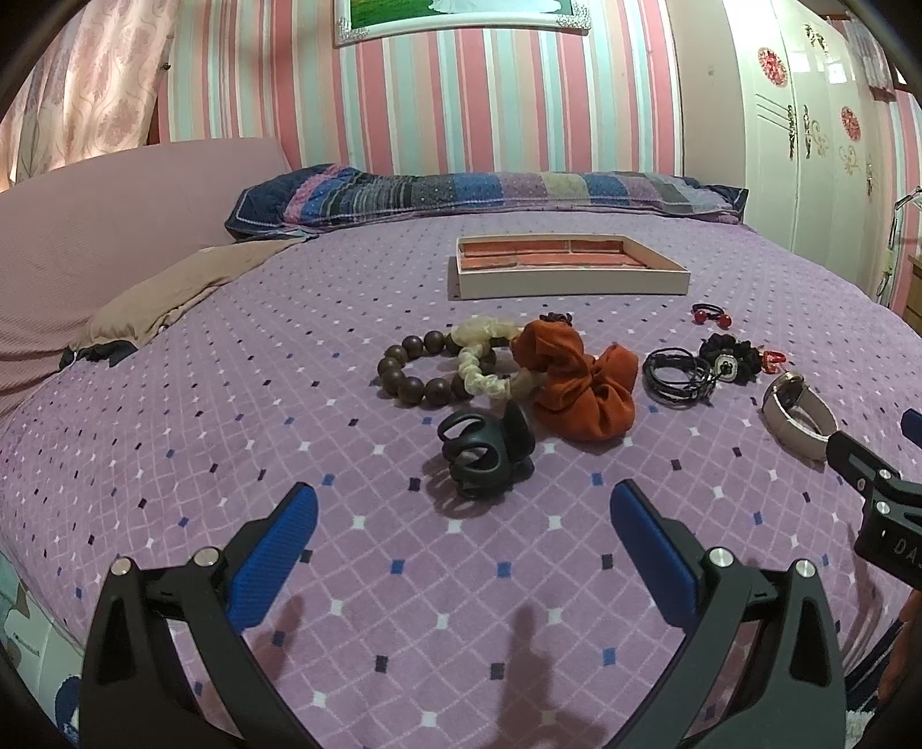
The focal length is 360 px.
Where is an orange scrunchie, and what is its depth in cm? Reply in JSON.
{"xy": [584, 401], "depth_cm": 21.0}
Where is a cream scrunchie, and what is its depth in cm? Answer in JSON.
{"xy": [475, 334], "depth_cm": 26.2}
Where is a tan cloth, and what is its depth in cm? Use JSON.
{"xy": [200, 276], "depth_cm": 67.8}
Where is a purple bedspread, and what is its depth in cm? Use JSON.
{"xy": [424, 623], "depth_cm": 13.4}
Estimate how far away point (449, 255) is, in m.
0.655
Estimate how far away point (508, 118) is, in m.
1.479
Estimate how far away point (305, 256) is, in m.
0.810
